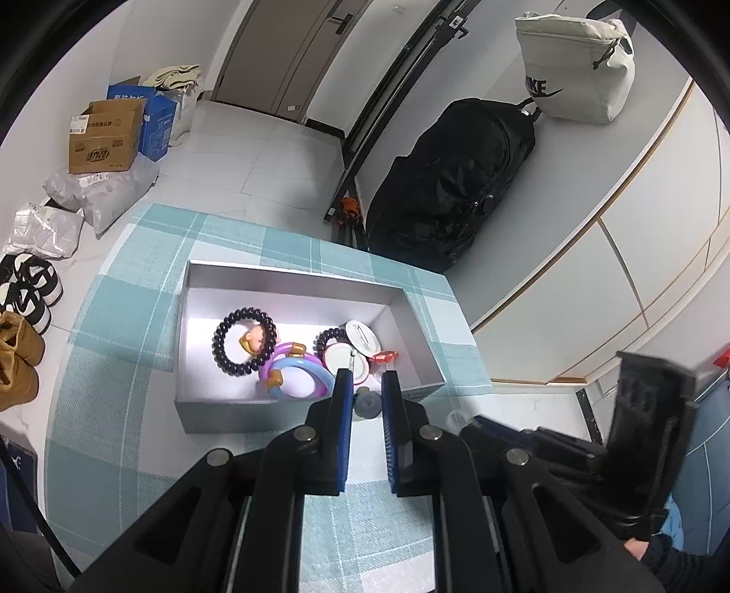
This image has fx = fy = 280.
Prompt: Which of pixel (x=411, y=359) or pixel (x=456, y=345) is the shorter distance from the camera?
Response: pixel (x=411, y=359)

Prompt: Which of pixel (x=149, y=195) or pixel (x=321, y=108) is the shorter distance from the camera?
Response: pixel (x=149, y=195)

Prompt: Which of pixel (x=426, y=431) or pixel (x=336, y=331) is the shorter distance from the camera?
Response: pixel (x=426, y=431)

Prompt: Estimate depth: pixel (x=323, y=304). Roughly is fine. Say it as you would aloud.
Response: twenty-three centimetres

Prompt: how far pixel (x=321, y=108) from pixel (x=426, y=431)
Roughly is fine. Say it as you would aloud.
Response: two hundred forty-eight centimetres

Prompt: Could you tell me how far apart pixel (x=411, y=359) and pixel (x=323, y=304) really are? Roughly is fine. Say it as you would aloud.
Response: nine centimetres

